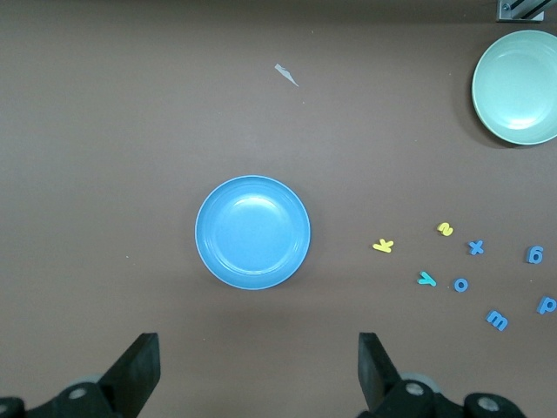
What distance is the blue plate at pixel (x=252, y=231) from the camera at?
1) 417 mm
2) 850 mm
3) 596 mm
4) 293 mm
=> 3
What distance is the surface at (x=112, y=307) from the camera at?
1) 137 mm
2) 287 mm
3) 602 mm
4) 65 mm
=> 3
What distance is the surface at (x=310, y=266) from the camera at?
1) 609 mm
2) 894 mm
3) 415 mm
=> 1
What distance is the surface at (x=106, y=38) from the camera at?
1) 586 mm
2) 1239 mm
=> 1
